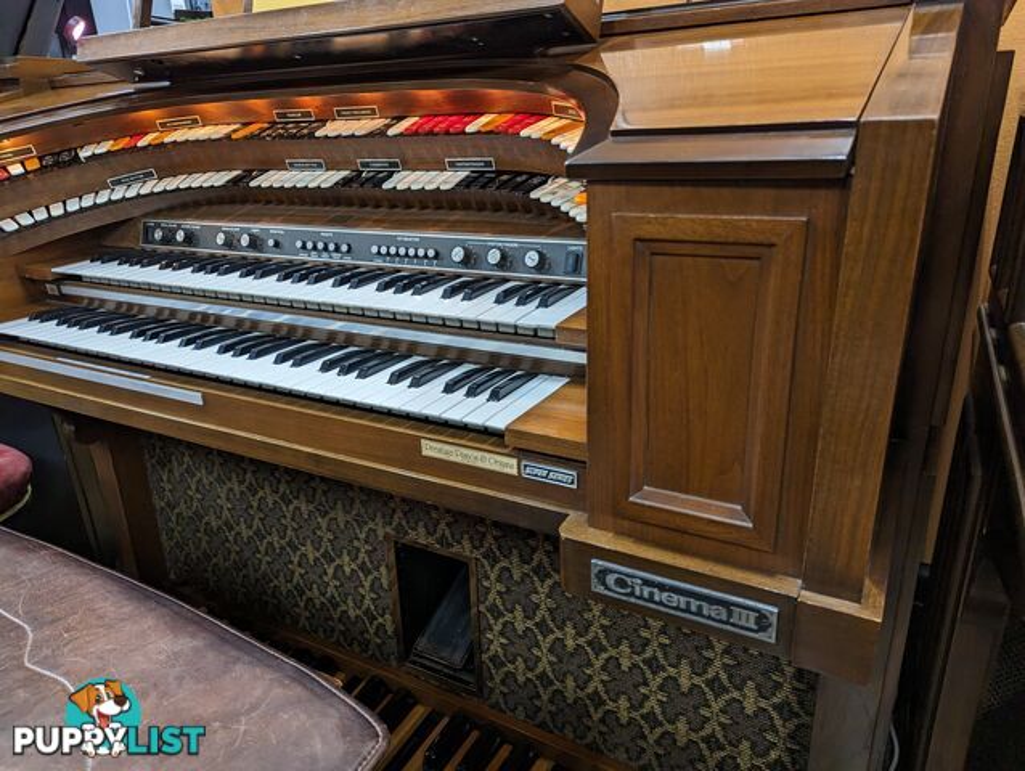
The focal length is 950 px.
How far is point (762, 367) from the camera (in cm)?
87.3
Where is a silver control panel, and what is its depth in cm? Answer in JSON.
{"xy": [376, 246], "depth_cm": 146.3}
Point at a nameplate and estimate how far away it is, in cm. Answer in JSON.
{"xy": [685, 601], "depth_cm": 97.0}
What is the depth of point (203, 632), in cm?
112.5
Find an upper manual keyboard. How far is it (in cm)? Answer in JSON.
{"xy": [349, 291], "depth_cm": 140.4}
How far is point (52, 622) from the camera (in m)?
1.146
